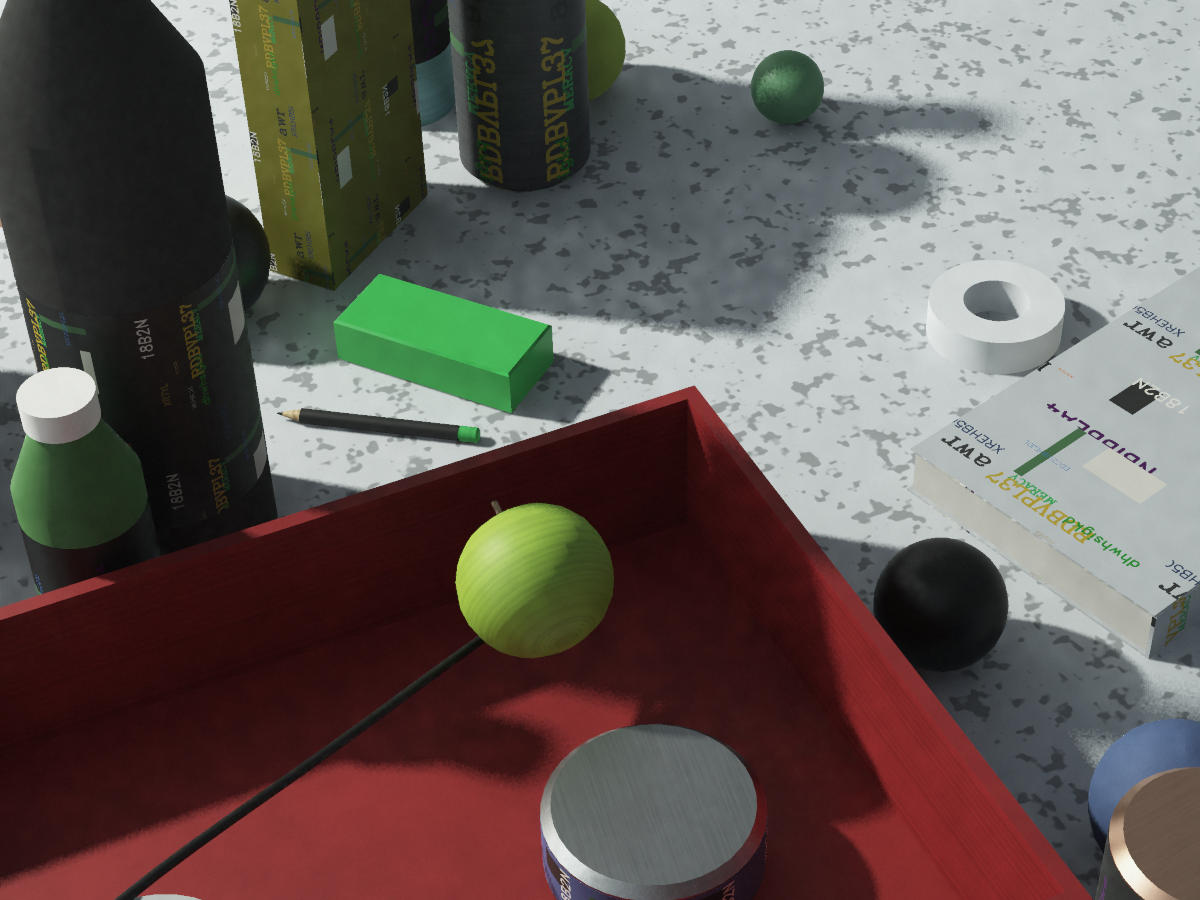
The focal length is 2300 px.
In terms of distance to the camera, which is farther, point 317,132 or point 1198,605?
point 317,132

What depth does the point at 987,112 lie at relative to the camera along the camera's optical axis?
4.139ft

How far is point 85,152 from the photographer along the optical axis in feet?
2.77

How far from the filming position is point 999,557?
1.00 meters

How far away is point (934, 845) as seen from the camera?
0.87m

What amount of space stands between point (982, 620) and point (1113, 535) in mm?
90

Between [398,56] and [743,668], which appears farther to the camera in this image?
[398,56]

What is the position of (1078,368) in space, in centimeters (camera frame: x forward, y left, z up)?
(105.7, -22.0, 3.8)

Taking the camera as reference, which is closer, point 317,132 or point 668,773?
point 668,773

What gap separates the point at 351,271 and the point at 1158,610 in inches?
17.64

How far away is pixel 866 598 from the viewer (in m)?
0.98

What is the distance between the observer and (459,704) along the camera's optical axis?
942 millimetres

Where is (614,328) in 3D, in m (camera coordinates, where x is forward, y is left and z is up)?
(1.128, -0.007, 0.060)

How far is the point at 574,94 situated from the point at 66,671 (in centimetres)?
43.3

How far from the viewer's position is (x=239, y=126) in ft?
4.17

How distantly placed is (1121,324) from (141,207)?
1.545 feet

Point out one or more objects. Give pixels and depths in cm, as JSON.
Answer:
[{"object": "block", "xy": [444, 342], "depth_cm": 108.5}, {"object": "can", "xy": [654, 819], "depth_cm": 84.9}]

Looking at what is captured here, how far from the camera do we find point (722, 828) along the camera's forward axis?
2.774 ft
